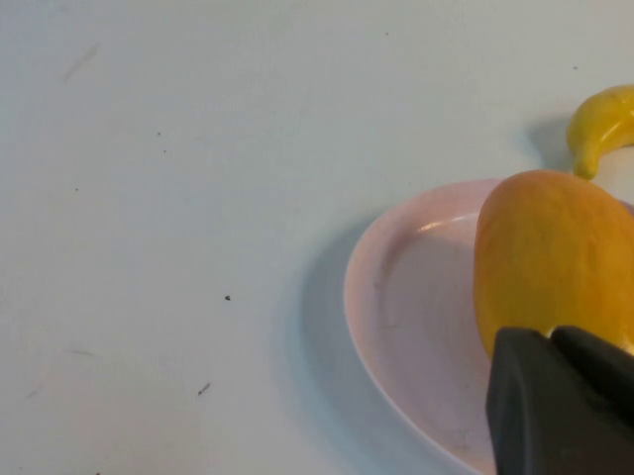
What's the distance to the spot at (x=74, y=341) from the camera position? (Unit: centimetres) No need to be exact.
Looking through the camera, the spot at (x=74, y=341) is about 27cm away.
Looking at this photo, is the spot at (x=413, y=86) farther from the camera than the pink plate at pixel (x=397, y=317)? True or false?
true
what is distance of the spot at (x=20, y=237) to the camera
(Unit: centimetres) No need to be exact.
Seen from the camera, the spot at (x=20, y=237) lies at a depth of 32cm.
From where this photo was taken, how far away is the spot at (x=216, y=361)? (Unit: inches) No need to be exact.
The camera is separated from the spot at (x=216, y=361) by 10in.
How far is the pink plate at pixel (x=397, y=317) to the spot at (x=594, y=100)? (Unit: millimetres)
The direct distance between the pink plate at pixel (x=397, y=317) and the spot at (x=594, y=100) works out to 211mm.
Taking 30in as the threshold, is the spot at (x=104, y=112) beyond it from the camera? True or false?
false
